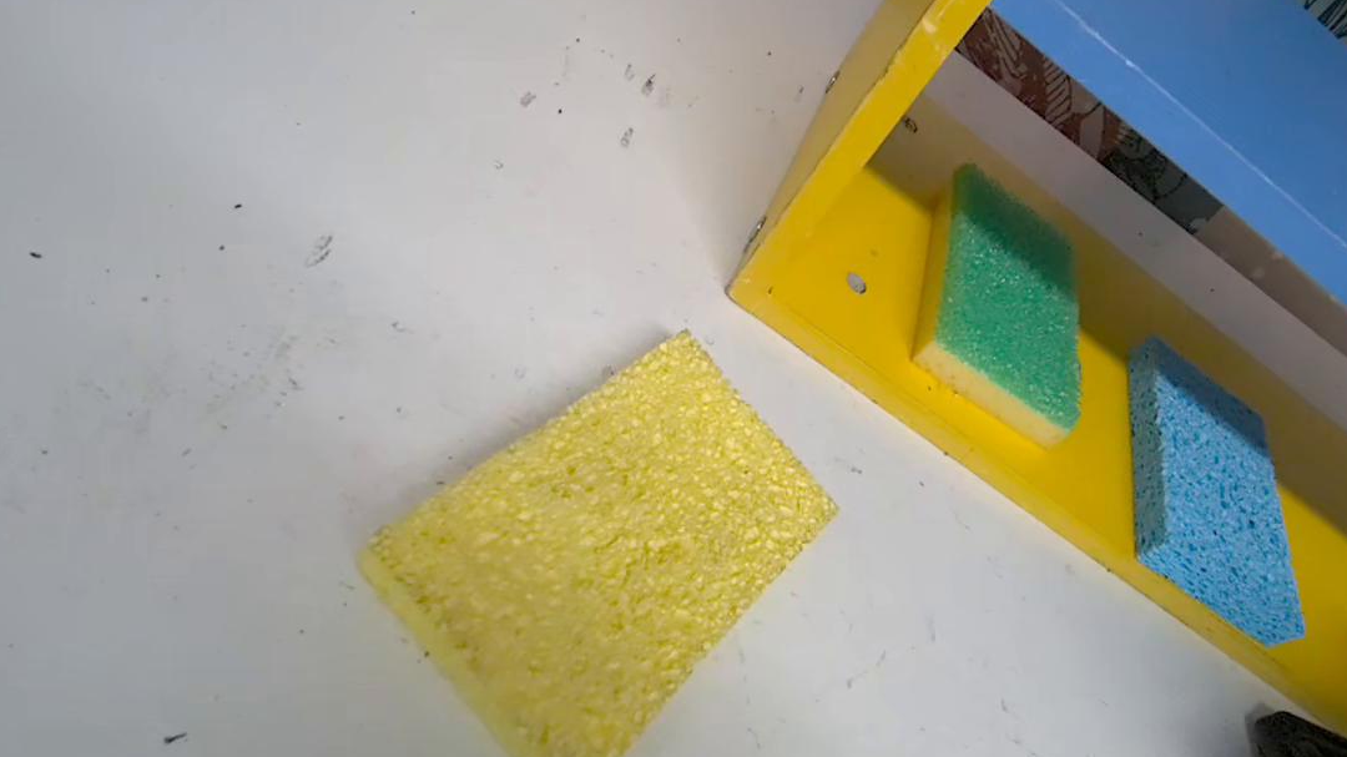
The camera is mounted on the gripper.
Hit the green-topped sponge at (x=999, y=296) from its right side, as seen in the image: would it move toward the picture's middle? yes
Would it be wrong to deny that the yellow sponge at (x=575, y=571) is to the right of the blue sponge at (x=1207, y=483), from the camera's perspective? no
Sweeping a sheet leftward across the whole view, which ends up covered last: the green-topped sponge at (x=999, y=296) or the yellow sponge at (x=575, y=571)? the yellow sponge
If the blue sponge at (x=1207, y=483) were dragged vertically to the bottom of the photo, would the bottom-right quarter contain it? yes
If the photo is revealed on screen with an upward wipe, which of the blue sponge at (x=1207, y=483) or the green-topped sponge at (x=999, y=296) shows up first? the blue sponge
